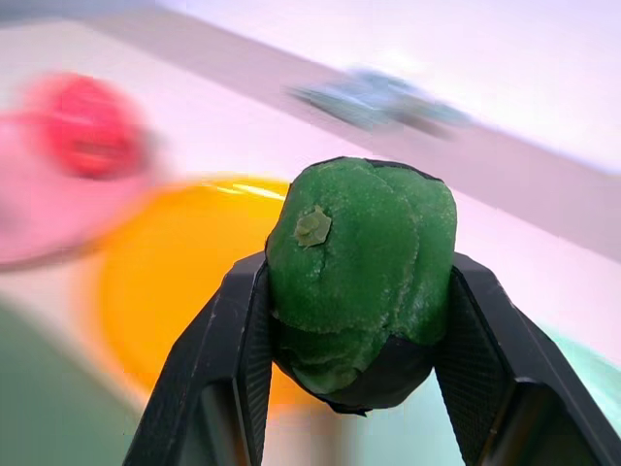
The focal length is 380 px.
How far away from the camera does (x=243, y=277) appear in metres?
0.08

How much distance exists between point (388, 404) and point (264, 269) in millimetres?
39

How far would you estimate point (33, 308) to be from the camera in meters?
0.23

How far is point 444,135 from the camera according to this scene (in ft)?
1.64

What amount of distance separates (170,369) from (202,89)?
0.50m

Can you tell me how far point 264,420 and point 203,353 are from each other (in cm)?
2.1

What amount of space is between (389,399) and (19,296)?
24.9cm

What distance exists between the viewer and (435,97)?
544 mm

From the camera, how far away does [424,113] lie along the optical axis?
0.53 m

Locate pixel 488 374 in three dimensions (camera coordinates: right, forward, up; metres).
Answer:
(0.030, 0.062, -0.023)

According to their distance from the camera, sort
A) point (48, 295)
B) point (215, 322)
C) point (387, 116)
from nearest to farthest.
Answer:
point (215, 322)
point (48, 295)
point (387, 116)

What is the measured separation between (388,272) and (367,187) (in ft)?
0.06

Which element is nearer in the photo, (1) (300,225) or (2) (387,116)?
(1) (300,225)

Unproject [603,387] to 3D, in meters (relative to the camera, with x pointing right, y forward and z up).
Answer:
(0.175, 0.223, -0.092)

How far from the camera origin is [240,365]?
0.197ft

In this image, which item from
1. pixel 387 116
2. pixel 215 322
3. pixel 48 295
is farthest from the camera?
pixel 387 116

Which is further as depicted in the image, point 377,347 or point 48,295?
point 48,295

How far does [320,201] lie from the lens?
77mm

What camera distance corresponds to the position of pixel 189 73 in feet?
1.78

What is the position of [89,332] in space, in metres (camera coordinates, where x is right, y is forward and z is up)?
(-0.127, 0.223, -0.059)

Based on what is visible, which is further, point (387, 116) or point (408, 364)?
point (387, 116)

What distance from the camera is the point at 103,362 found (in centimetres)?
21.1

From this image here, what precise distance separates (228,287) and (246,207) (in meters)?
0.25
